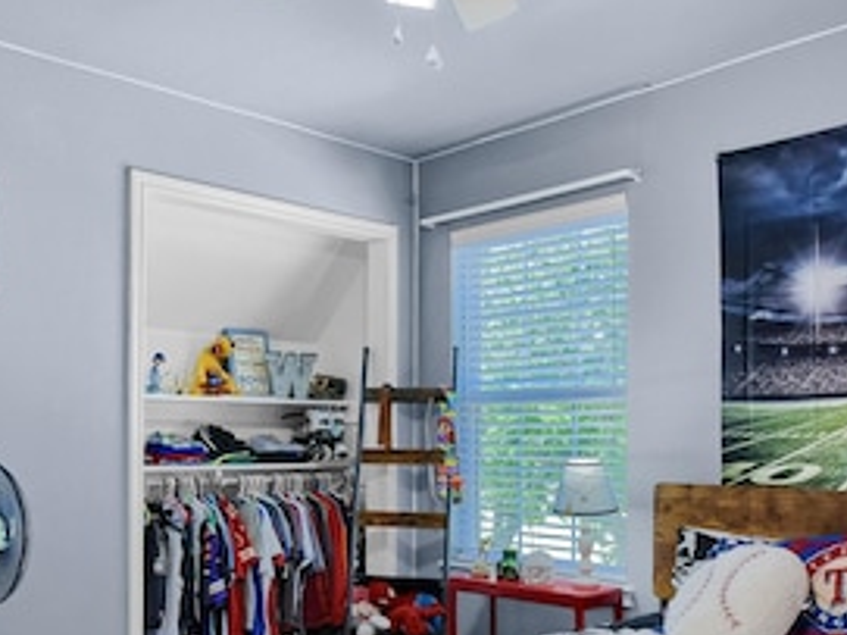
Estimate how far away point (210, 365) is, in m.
4.699
